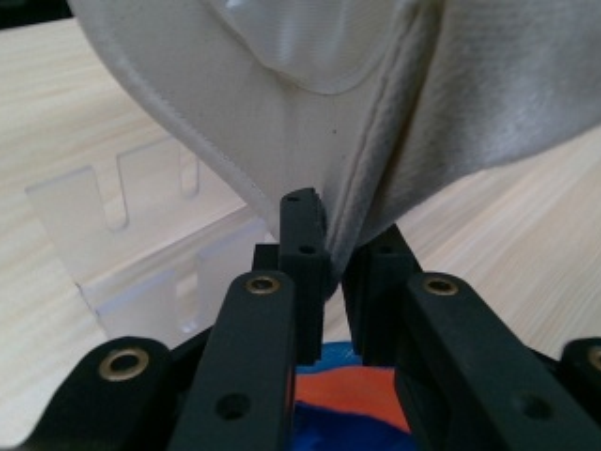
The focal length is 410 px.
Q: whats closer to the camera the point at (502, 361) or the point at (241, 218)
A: point at (502, 361)
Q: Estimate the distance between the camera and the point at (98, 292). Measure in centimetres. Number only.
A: 19.7
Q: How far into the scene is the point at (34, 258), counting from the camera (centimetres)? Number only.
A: 20.7
